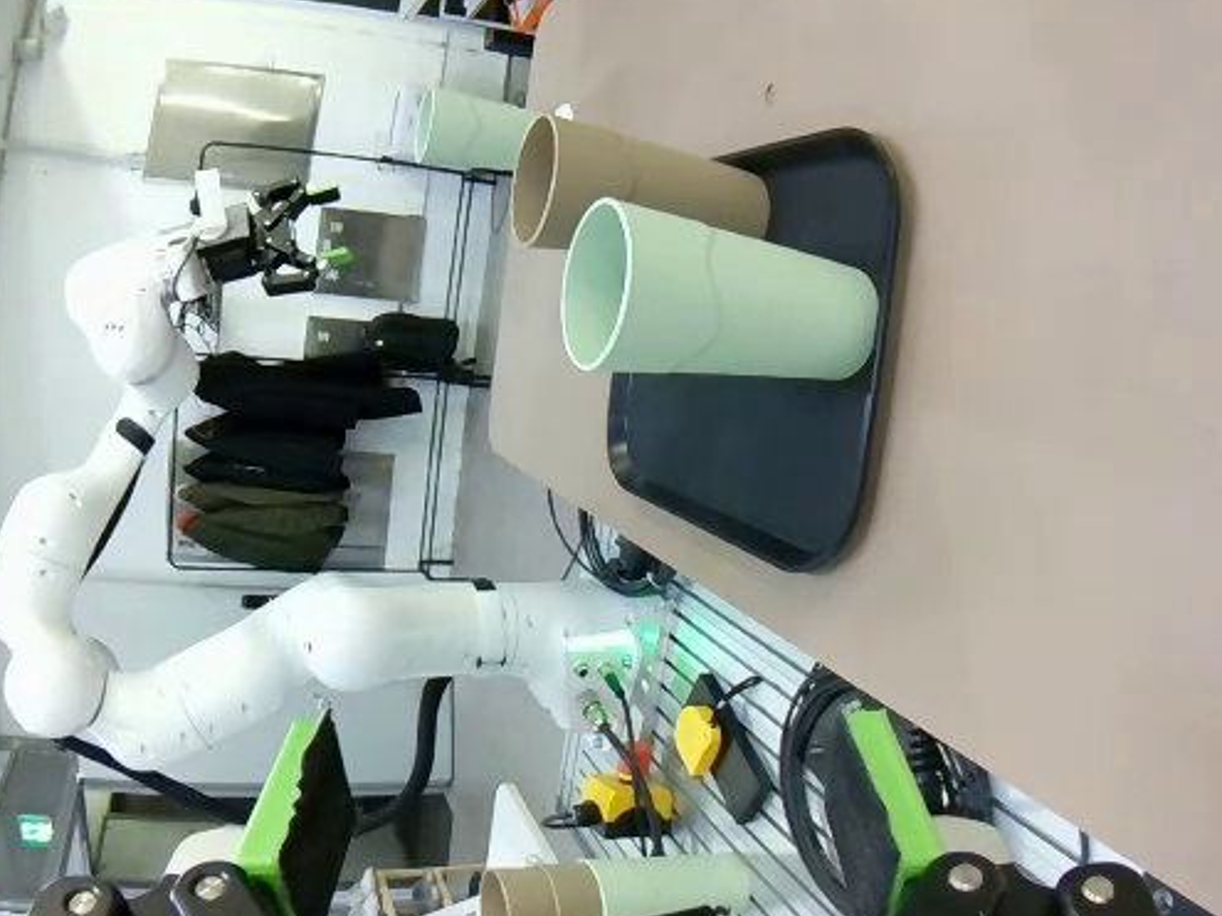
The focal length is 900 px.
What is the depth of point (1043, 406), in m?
0.36
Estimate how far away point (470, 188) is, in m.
4.18
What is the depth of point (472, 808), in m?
4.04
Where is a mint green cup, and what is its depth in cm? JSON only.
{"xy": [667, 295], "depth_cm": 40.9}
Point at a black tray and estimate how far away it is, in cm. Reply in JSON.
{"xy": [749, 458], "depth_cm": 59.3}
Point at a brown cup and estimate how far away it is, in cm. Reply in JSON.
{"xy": [573, 166], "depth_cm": 50.7}
